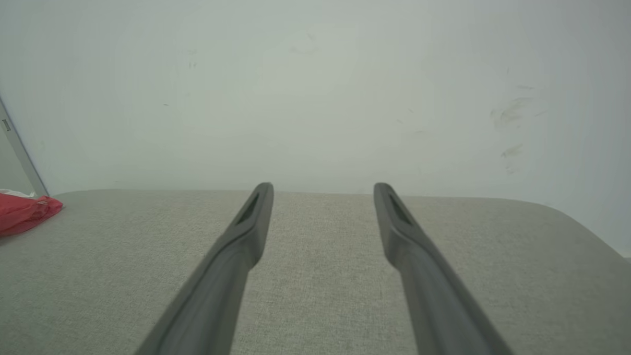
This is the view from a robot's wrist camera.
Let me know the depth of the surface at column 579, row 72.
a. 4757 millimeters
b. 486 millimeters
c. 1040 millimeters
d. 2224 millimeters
b.

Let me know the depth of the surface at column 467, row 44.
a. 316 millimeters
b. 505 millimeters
b.

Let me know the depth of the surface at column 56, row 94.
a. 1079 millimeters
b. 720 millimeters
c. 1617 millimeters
b.

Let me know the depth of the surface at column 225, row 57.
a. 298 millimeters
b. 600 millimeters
b.

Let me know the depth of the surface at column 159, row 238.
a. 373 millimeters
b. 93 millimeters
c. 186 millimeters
a.

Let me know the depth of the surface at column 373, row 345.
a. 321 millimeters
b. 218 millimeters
b.

